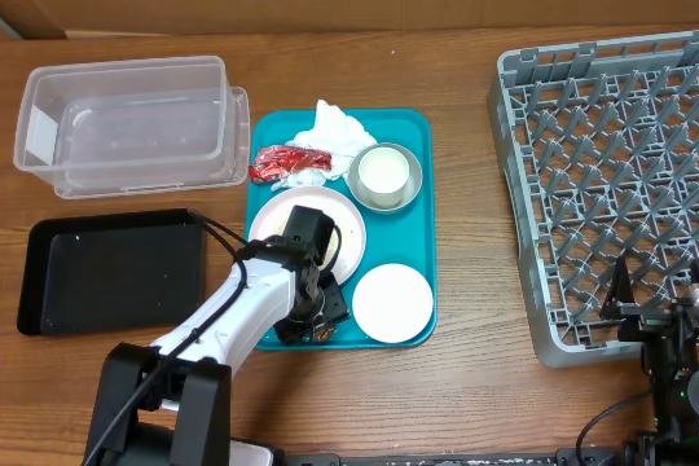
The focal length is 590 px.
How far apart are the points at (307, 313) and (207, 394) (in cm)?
32.5
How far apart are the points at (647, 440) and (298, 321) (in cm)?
44.0
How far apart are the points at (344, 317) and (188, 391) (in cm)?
39.3
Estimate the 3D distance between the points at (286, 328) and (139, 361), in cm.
36.0
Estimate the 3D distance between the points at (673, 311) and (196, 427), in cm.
53.0
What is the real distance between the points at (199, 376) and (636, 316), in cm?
48.5
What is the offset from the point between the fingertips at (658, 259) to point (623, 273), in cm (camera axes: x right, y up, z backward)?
-5.3, -1.6, 2.6
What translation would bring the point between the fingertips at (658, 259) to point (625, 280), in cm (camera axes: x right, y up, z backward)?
-5.3, -2.4, 3.3
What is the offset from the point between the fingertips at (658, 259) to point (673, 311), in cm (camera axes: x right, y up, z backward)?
-0.7, -5.7, 6.1
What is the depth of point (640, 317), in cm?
68.4
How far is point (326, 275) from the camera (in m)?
0.821
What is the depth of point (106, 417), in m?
0.434
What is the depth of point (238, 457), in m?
0.583
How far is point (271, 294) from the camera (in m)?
0.571
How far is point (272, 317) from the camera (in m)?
0.587
